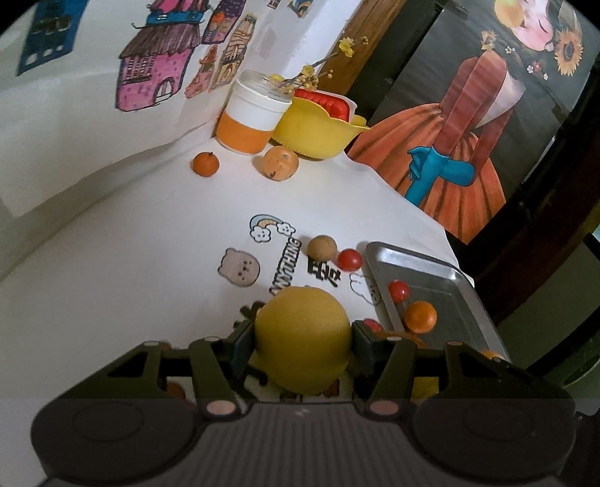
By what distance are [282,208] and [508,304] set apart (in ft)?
2.941

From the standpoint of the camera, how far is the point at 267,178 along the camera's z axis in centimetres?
34.4

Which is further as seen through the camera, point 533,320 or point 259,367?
point 533,320

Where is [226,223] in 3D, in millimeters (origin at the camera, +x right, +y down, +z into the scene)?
(-68, -33, 242)

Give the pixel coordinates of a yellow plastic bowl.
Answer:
(319, 131)

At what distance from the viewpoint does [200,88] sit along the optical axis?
0.723 feet

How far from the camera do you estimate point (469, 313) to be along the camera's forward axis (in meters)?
0.334

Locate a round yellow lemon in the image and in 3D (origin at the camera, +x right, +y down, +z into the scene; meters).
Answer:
(302, 333), at (0.000, 0.036, 0.132)

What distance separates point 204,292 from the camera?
181 mm

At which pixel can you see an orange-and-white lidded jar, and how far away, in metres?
(252, 112), 0.314 metres

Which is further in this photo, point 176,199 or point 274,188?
point 274,188

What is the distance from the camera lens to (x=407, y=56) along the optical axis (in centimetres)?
59.2

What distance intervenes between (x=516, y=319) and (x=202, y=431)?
0.995 metres

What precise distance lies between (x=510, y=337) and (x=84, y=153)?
1.050m

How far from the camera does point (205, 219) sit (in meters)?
0.233

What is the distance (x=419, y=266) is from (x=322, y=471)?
1.153ft

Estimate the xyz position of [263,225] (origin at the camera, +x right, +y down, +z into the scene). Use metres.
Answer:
(-0.038, -0.034, 0.268)

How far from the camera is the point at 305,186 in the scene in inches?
14.94

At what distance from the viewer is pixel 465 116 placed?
0.668m

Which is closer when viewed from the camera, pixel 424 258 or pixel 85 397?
pixel 85 397
